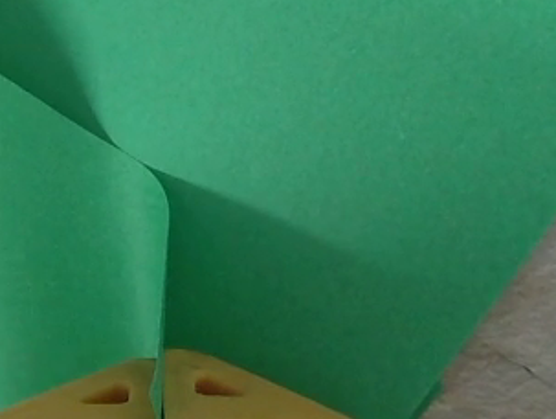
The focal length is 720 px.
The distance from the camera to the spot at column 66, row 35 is 9.7 cm.
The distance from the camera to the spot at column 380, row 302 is 8.8 cm.
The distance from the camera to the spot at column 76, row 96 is 9.7 cm.
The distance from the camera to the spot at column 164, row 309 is 9.4 cm.
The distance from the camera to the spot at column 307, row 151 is 8.8 cm.
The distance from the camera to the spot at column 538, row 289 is 8.4 cm.
